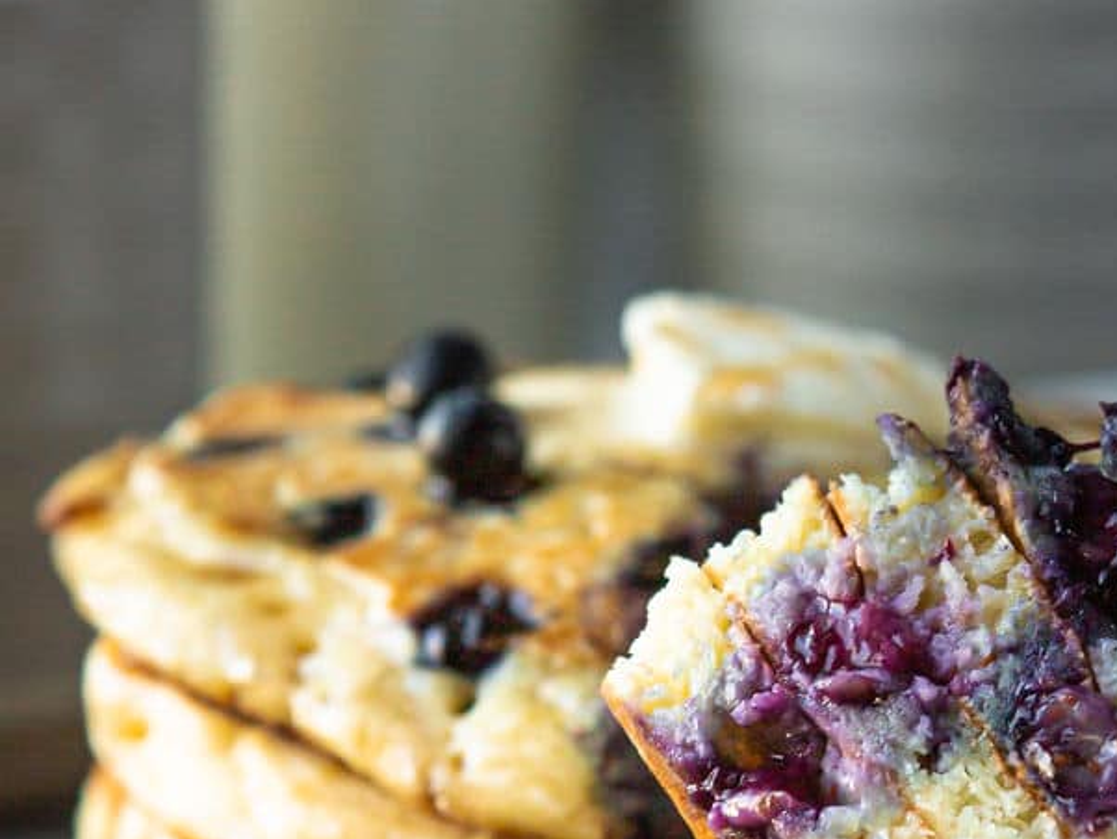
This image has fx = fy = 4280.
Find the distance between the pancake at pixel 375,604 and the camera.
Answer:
35.8 cm.
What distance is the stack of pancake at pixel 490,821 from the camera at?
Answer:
34.2 cm.
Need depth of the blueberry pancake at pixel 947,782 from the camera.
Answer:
29.9 cm.
